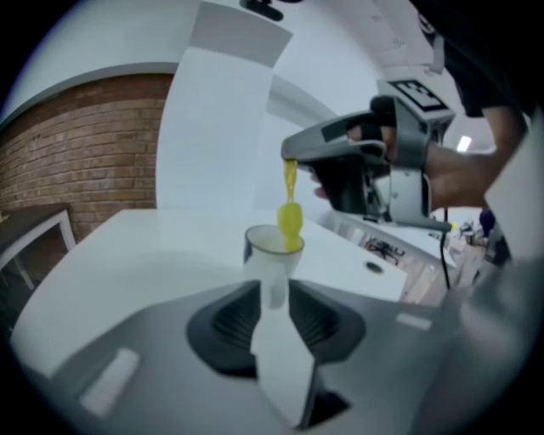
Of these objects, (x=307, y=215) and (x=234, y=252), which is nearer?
(x=234, y=252)

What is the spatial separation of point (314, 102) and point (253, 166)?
0.611 m

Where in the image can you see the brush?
[289,217]

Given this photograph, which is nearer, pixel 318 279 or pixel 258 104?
pixel 318 279

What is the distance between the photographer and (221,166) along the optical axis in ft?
1.580

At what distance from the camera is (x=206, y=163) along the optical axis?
451mm

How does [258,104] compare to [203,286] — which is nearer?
[203,286]

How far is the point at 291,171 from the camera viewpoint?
142 mm

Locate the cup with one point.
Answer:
(270, 251)

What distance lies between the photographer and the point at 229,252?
0.272m

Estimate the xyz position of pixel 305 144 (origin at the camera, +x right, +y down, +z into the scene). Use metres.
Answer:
(0.033, -0.073, 0.116)

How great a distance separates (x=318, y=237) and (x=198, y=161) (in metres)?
0.530

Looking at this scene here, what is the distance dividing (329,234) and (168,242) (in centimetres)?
51.1

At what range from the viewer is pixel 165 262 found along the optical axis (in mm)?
192

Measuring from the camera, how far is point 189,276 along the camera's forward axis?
0.601 ft

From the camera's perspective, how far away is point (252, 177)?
1.835 feet

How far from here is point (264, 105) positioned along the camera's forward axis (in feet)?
1.523

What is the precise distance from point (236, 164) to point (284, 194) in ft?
1.438

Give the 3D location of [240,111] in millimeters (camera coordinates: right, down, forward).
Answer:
(-132, -442, 433)
